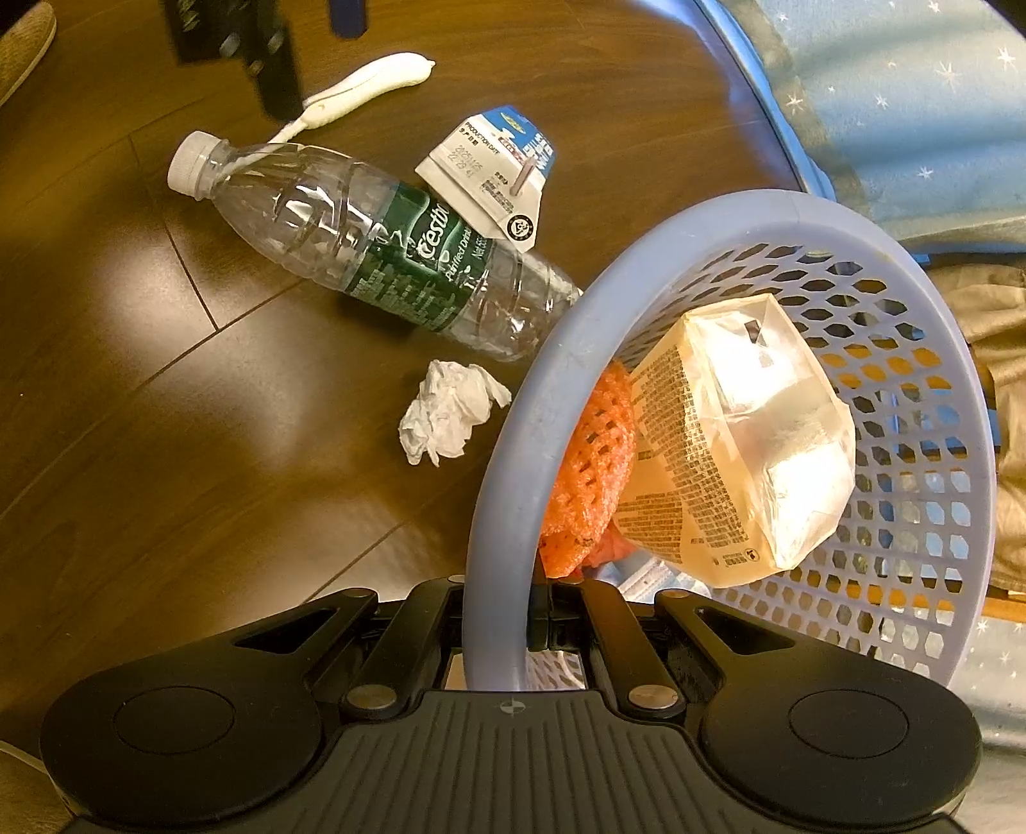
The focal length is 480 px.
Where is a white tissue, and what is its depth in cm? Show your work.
Pixel: (454, 401)
Opposite edges: (406, 452), (483, 368)
Size in the image = sqrt((483 - 406)^2 + (452 - 368)^2) = 114 px
True size ≈ 5.7 cm
Distance from the camera = focal length * true size / size in the image = 480 * 5.7 / 114 = 24.0 cm
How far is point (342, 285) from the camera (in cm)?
19.9
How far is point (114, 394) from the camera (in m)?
0.162
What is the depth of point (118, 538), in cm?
16.3
